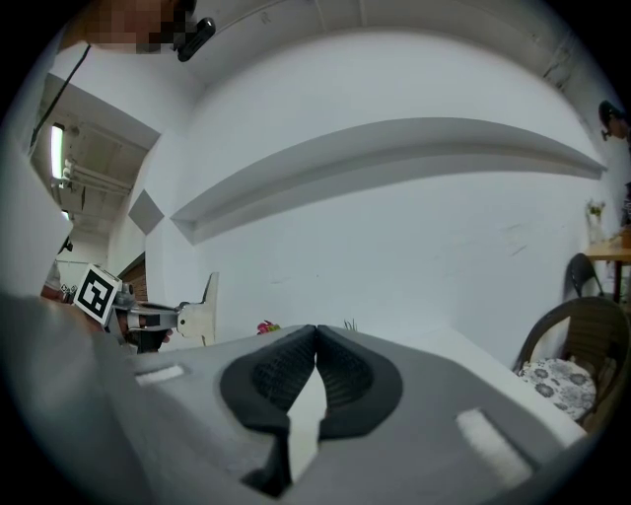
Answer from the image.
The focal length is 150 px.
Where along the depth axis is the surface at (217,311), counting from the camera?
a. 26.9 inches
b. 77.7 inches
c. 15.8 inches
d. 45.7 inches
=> a.
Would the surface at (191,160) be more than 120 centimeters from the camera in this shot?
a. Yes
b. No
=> b.
